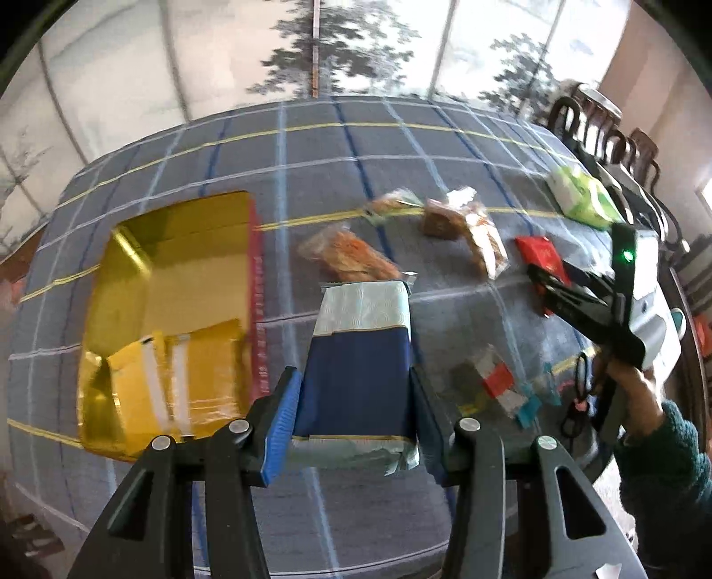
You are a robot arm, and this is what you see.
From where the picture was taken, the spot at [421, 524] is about 0.157 m away.
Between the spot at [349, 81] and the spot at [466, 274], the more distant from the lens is the spot at [349, 81].
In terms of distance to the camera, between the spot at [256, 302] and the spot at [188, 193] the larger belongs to the spot at [188, 193].
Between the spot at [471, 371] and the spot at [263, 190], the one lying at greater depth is the spot at [263, 190].
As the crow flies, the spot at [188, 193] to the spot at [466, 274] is 0.357 m.
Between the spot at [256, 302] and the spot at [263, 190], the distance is 0.171 m.
